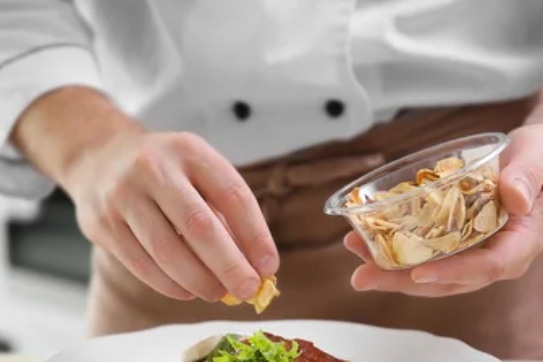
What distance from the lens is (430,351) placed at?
110 cm

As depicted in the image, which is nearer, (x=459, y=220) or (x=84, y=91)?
(x=459, y=220)

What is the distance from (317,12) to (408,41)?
101mm

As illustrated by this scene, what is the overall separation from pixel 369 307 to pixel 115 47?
0.43m

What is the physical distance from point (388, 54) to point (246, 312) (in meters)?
0.33

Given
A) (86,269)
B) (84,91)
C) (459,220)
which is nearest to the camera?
(459,220)

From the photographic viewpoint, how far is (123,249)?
1.04m

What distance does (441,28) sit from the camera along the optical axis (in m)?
1.36

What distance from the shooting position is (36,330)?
369 centimetres

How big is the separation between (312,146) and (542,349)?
0.34 meters

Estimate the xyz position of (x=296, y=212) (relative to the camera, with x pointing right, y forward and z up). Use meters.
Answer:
(0.03, 1.35, -0.03)

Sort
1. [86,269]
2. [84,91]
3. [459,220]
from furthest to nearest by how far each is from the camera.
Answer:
[86,269] > [84,91] > [459,220]

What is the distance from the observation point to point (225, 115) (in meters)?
1.35

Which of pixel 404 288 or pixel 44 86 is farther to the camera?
pixel 44 86

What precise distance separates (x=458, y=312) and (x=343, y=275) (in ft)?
0.43

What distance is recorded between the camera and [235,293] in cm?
95

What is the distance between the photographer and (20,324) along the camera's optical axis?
375 cm

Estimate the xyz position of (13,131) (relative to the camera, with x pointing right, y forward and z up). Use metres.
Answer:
(-0.27, 1.29, 0.05)

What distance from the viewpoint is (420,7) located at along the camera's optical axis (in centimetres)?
133

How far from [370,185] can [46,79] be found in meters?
0.38

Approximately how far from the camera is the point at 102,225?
1058 millimetres

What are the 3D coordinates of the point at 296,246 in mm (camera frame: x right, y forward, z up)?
(28, 1366, -72)
